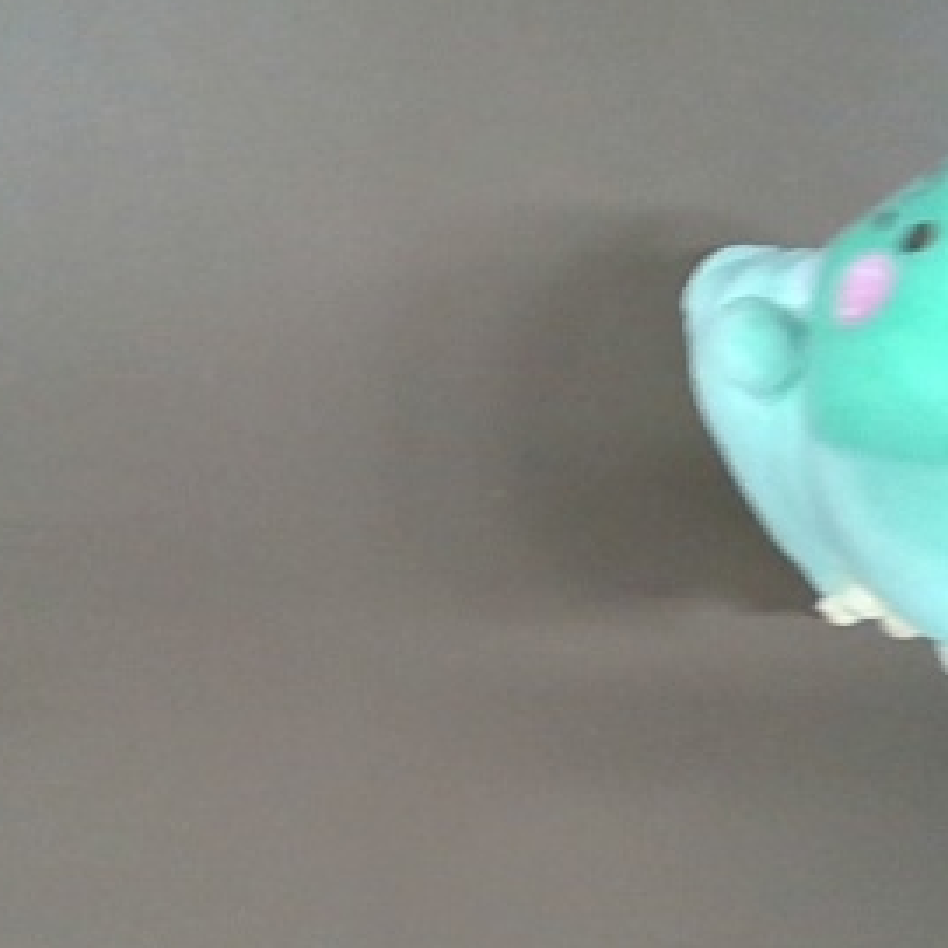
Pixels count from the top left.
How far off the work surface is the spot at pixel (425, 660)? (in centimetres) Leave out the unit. 0.0
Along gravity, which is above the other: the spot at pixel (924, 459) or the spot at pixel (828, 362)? spot at pixel (924, 459)
